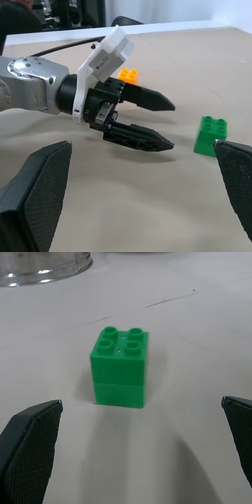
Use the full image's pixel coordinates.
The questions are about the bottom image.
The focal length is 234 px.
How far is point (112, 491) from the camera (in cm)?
10.9
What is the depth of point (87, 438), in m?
0.134
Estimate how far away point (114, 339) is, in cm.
14.4
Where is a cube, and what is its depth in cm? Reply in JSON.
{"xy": [120, 367], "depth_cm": 13.2}
